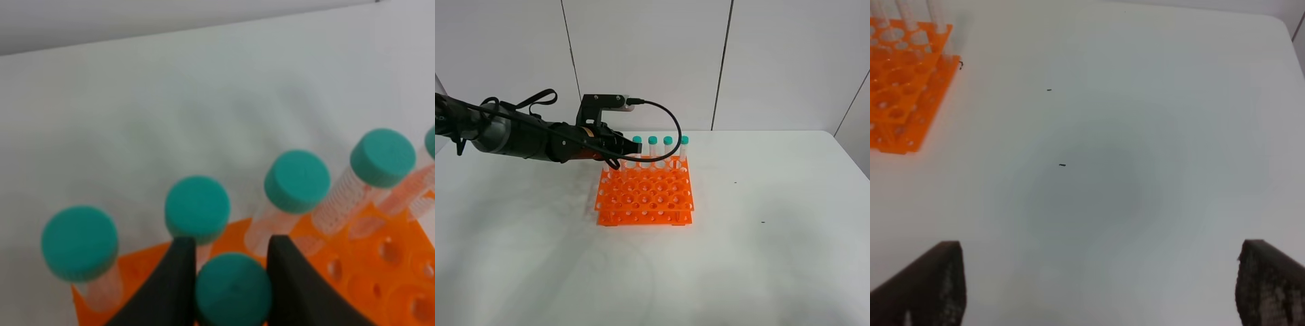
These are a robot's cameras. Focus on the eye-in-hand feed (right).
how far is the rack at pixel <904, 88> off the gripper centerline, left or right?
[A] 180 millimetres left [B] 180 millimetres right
A

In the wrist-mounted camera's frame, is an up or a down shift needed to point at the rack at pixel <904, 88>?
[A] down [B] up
B

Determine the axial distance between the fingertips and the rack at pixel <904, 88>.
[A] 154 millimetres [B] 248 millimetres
B

